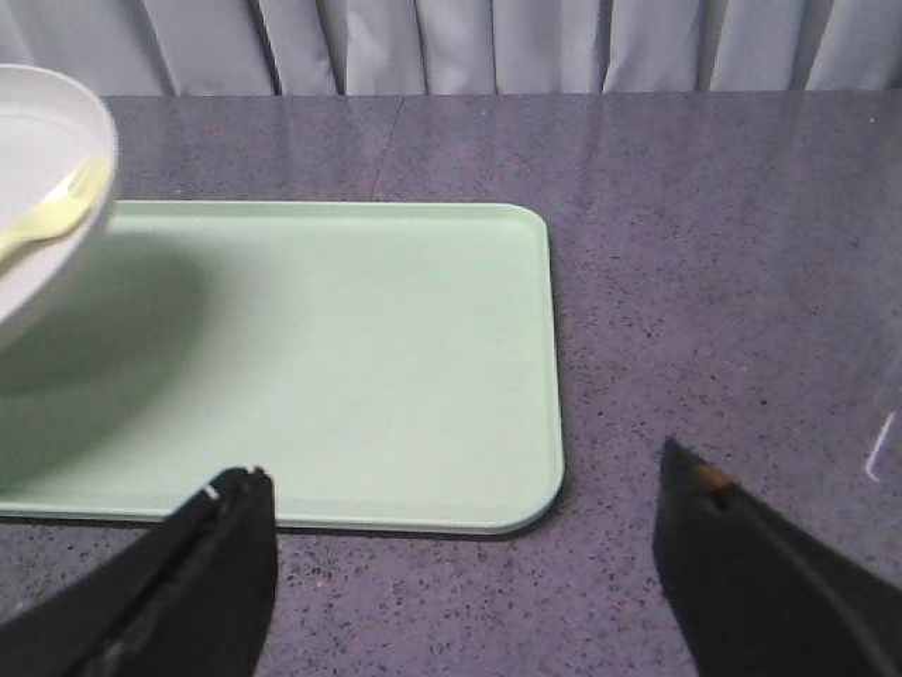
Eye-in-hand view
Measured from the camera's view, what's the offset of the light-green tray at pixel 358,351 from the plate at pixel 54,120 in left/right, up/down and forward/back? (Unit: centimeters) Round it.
Right by 17 cm, then down by 13 cm, then back by 1 cm.
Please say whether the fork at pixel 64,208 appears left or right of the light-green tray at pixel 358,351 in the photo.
Left.
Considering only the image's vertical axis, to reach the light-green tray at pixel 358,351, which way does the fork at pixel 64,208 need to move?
Down.
